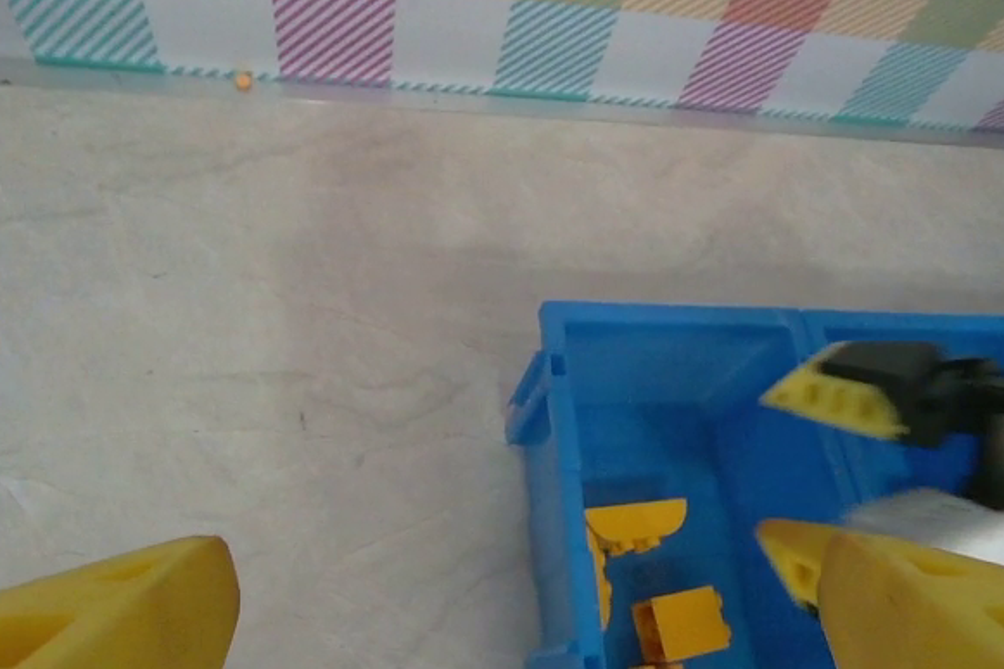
Q1. At what distance from the camera does the yellow lego at <678, 624> appear?
[a] 0.64 metres
[b] 0.36 metres
A1. [b] 0.36 metres

Q2. Estimate the actual length of the yellow lego at <678, 624>.
[a] 0.09 metres
[b] 0.05 metres
A2. [b] 0.05 metres

